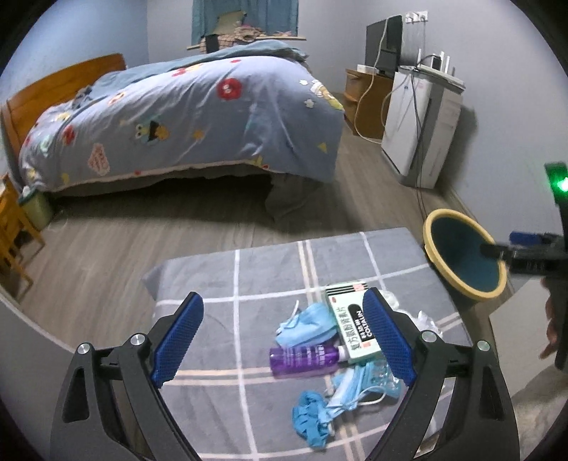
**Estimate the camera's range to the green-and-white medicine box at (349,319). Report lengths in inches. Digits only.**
10.7

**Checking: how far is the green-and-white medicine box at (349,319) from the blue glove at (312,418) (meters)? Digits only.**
0.143

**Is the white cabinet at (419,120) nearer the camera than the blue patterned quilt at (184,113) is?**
no

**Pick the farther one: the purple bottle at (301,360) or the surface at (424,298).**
surface at (424,298)

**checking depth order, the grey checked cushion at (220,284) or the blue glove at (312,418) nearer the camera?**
blue glove

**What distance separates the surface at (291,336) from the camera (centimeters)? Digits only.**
27.6

